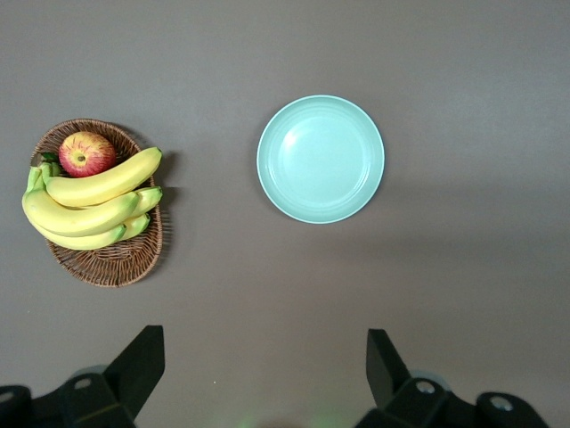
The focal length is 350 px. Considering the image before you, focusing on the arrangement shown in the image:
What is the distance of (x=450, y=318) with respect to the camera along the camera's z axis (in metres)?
0.61

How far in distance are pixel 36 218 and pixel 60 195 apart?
0.05 meters

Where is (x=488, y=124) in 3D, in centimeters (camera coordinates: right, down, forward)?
(31.7, -14.8, 54.1)

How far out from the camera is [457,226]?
0.58 m

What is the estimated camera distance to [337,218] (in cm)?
55.9

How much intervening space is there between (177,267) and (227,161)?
0.21 m

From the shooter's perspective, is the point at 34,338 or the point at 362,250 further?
the point at 34,338

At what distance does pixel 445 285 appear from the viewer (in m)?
0.60

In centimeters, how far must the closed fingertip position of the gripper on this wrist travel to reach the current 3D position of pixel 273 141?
42.5

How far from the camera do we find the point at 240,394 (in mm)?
662

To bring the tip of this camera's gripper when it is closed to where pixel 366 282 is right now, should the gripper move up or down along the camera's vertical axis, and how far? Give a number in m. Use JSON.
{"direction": "down", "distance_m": 0.050}

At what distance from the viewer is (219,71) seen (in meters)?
0.54

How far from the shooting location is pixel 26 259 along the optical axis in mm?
619

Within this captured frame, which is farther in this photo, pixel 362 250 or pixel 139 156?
pixel 362 250

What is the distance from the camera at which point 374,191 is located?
1.781 ft

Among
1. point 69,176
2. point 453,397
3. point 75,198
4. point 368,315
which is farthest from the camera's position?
point 368,315

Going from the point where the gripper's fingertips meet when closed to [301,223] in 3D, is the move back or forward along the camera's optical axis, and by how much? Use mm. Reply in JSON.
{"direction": "forward", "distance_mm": 421}

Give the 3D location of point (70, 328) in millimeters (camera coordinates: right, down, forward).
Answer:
(-410, 209, 646)

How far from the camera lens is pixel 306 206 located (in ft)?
1.87

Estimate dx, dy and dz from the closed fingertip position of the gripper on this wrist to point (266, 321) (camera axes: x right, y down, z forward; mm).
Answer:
(-28, 126, 463)

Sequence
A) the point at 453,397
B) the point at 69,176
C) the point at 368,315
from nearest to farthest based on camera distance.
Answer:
the point at 453,397 → the point at 69,176 → the point at 368,315

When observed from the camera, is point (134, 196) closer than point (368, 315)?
Yes

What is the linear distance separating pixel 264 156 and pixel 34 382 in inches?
25.10

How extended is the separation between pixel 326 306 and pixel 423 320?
176 mm

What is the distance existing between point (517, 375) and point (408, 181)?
0.42 meters

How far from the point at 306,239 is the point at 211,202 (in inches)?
6.81

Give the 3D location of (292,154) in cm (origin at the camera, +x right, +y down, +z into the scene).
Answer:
(0.8, -10.2, 55.8)
